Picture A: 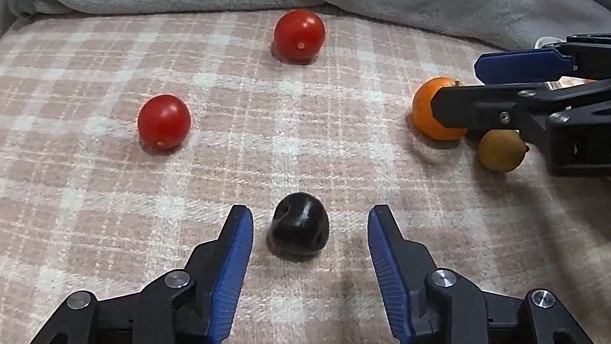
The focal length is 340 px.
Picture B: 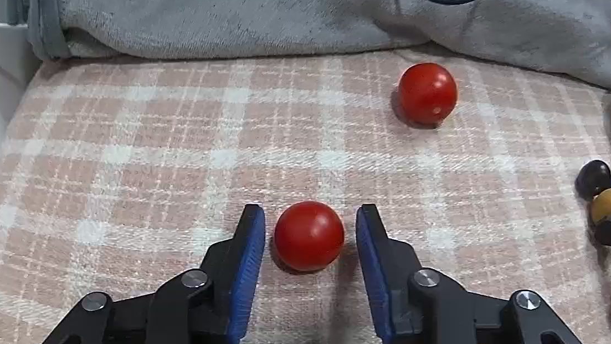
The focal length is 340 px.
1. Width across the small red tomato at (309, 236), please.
26 millimetres
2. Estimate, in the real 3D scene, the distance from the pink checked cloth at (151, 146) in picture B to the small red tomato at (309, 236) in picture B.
84 millimetres
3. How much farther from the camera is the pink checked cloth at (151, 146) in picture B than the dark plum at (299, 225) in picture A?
21 millimetres
